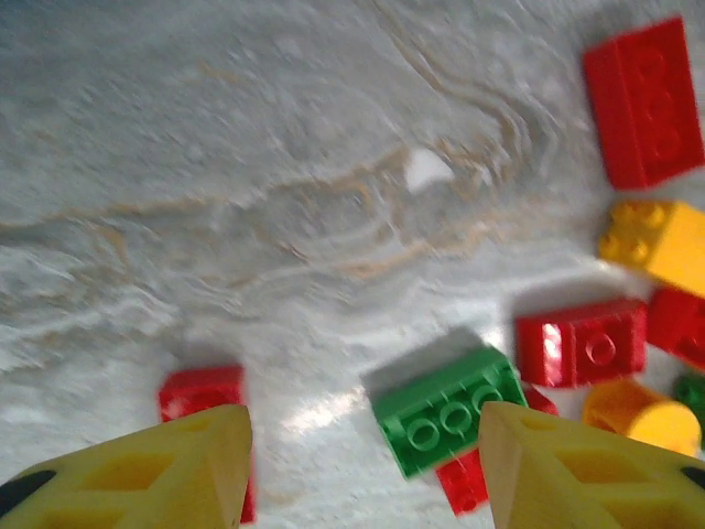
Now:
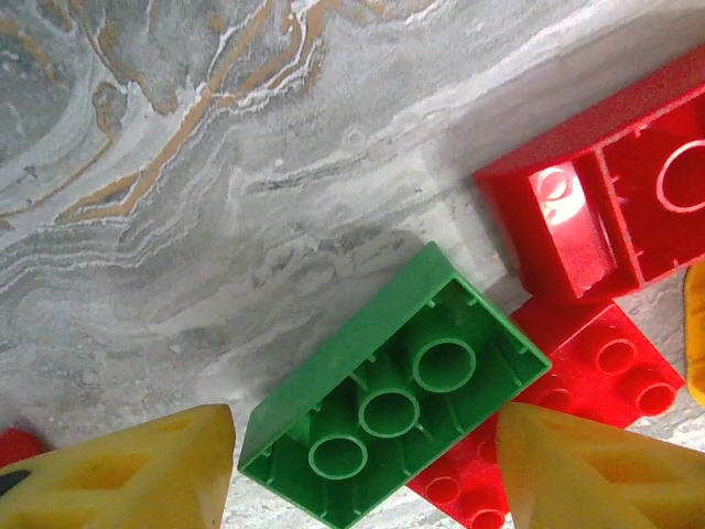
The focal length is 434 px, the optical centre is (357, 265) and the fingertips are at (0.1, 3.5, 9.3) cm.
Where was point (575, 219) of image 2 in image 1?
[555, 350]
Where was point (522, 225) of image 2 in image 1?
[531, 346]
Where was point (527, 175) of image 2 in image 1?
[542, 325]
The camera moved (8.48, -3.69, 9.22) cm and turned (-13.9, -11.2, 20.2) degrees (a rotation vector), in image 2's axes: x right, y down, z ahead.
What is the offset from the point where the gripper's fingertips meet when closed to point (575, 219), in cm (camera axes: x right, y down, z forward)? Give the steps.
Match in image 1: (555, 350)
Lens distortion: small
With the camera's turn undone = (555, 350) rotated by (13.9, 11.2, -20.2) degrees = (669, 151)
Parallax in x = 669 - 575 = 94 px
Pixels from centre = 669 - 357 = 312 px
Depth = (focal length * move right - pixels from centre * move ahead) / parallax = (434 * 8.48 - 312 * 9.22) / 94 = (3680.32 - 2876.64) / 94 = 803.68 / 94 = 8.5 cm
Right of the camera = (x - centre x) * depth / focal length = (575 - 357) * 8.5 / 434 = 4.3 cm
Down from the camera = (y - centre y) * depth / focal length = (219 - 265) * 8.5 / 434 = -0.9 cm
From the fingertips = (right, down, depth) - fingertips = (4.3, -0.9, 8.5) - (0.1, 3.5, 9.3) = (4.2, -4.4, -0.8) cm
Between the fingers? no
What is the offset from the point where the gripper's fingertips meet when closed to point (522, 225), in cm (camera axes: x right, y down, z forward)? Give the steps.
Match in image 1: (531, 346)
Lens distortion: small
With the camera's turn undone = (531, 346) rotated by (13.9, 11.2, -20.2) degrees = (639, 156)
Parallax in x = 639 - 522 = 117 px
Pixels from centre = 639 - 357 = 282 px
Depth = (focal length * move right - pixels from centre * move ahead) / parallax = (434 * 8.48 - 282 * 9.22) / 117 = (3680.32 - 2600.04) / 117 = 1080.28 / 117 = 9.2 cm
Right of the camera = (x - centre x) * depth / focal length = (522 - 357) * 9.2 / 434 = 3.5 cm
Down from the camera = (y - centre y) * depth / focal length = (225 - 265) * 9.2 / 434 = -0.8 cm
From the fingertips = (right, down, depth) - fingertips = (3.5, -0.8, 9.2) - (0.1, 3.5, 9.3) = (3.4, -4.3, -0.1) cm
Between the fingers? no
